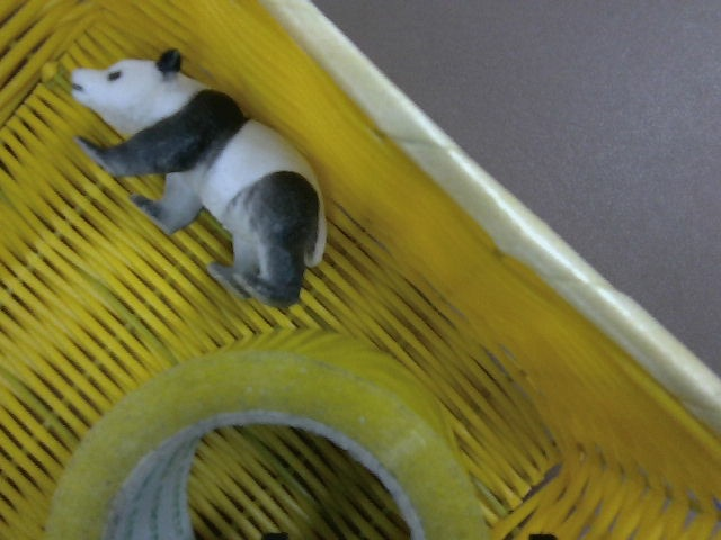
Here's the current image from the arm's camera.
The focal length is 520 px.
Q: The spot at pixel (24,495) vs the spot at pixel (626,358), which is nearer the lens?
A: The spot at pixel (626,358)
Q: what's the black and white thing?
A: It's a toy panda figurine.
Q: Who's farther from the camera here, the spot at pixel (326,392) or the spot at pixel (211,185)?
A: The spot at pixel (211,185)
Q: please estimate depth for the roll located at (260,394)
In millimeters, please.
A: Roughly 122 mm
Q: Which is at a greater distance from the camera, the spot at pixel (644,37) or the spot at pixel (584,341)?
A: The spot at pixel (644,37)
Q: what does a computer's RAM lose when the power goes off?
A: It loses the data stored in it, since ordinary RAM is volatile.
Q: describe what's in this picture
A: A yellow woven basket on a greyish surface holds a toy panda and a roll of yellowish tape.
